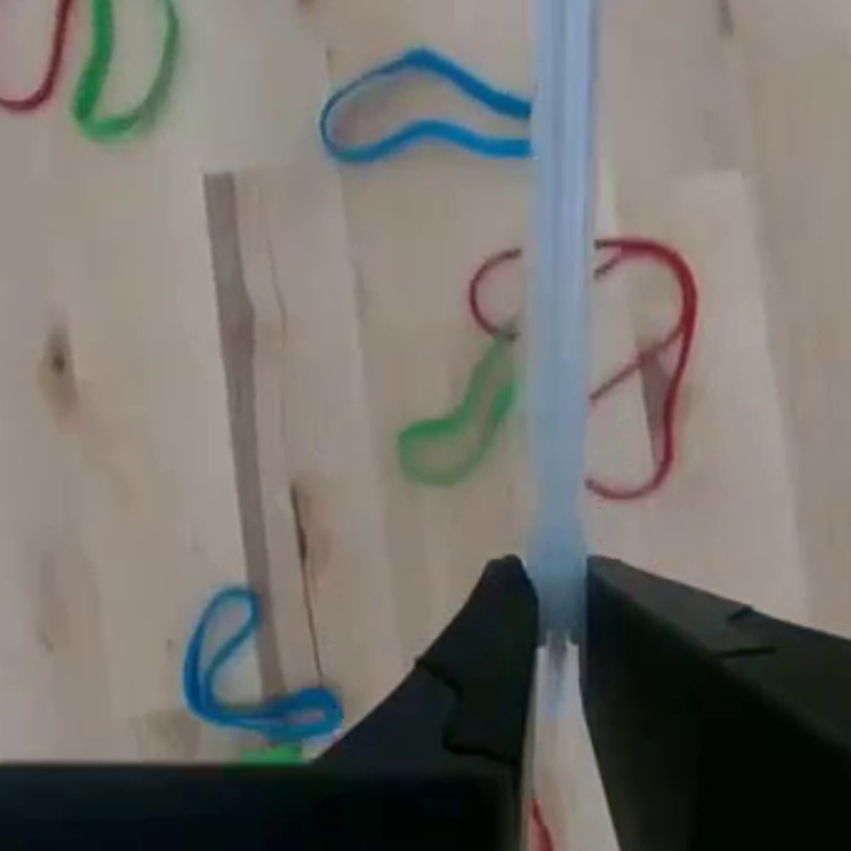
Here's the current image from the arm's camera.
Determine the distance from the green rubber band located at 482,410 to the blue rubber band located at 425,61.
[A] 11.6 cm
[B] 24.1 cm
A
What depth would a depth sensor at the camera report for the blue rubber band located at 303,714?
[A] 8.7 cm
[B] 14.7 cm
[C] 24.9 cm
C
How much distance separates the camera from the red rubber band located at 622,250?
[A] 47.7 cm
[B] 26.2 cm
B
